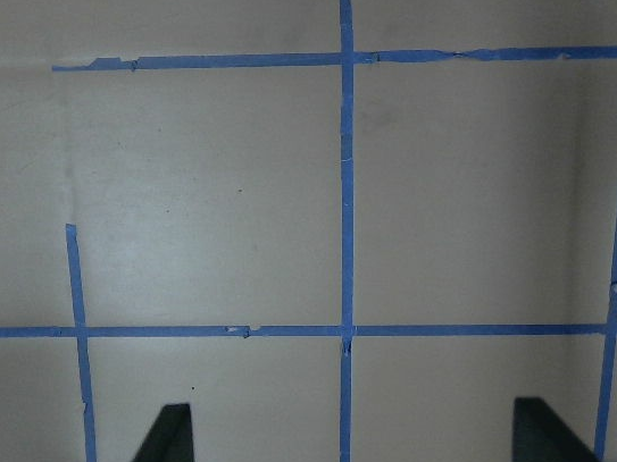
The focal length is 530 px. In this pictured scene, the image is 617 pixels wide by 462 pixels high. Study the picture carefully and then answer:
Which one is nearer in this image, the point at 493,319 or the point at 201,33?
the point at 201,33

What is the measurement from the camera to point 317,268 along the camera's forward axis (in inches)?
18.60

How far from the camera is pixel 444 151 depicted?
1.473 ft

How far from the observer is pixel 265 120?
0.447 m

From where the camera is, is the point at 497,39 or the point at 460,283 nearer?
the point at 497,39

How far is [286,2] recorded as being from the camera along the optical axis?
1.407 ft

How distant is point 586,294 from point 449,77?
22.8 centimetres

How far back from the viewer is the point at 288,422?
50.3 centimetres

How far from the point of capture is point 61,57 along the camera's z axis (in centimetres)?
43.9

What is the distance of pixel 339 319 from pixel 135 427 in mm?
220

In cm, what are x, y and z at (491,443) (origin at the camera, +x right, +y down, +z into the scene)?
(17.3, 20.1, 50.1)

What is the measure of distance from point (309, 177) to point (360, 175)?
0.044 meters

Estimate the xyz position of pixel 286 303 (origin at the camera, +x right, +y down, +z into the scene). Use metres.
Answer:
(-0.020, 0.066, 0.479)

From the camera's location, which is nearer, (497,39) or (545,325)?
(497,39)

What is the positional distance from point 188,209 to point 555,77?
1.078 ft

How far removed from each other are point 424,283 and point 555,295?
0.117 metres

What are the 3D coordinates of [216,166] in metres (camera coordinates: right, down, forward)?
(-0.079, -0.056, 0.454)

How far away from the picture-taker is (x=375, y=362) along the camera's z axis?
0.489 m

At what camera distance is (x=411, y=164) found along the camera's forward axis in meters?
0.452

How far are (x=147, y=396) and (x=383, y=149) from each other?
0.315 metres

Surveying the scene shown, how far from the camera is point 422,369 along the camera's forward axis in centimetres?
48.9
